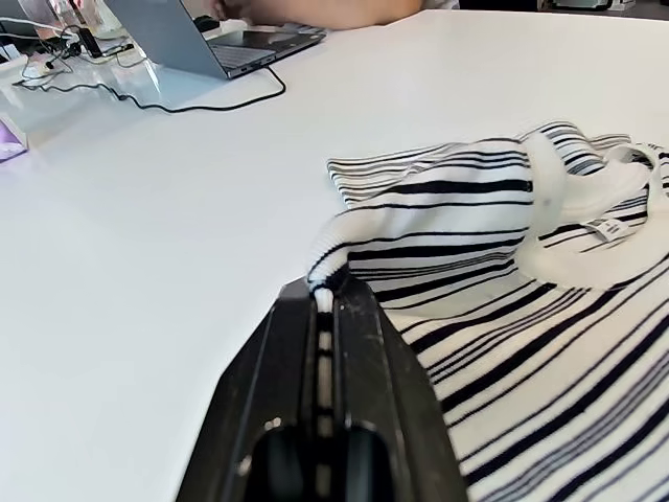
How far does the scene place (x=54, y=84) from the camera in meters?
0.75

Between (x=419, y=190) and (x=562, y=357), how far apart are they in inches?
4.17

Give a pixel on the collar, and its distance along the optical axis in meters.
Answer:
(586, 235), 0.176 meters

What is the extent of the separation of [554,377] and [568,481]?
0.129 ft

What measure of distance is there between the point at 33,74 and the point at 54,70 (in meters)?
0.06

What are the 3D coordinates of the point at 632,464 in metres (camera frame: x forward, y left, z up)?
(0.116, -0.111, -0.074)

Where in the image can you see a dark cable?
(200, 108)

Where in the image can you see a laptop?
(186,40)

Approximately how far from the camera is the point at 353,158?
1.037ft

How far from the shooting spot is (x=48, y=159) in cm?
44.1

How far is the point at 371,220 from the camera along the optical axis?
92mm

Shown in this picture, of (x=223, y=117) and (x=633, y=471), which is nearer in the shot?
(x=633, y=471)

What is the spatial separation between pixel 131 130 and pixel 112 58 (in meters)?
0.61

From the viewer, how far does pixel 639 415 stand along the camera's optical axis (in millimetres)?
126

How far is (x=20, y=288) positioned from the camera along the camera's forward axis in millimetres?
262

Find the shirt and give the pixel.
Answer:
[501,315]

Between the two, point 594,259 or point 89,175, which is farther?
point 89,175

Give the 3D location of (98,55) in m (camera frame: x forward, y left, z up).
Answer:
(0.890, 0.675, 0.604)

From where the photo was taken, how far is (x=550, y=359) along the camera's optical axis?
0.14 meters

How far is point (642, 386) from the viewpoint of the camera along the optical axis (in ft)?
0.43

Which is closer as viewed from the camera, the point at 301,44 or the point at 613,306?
the point at 613,306
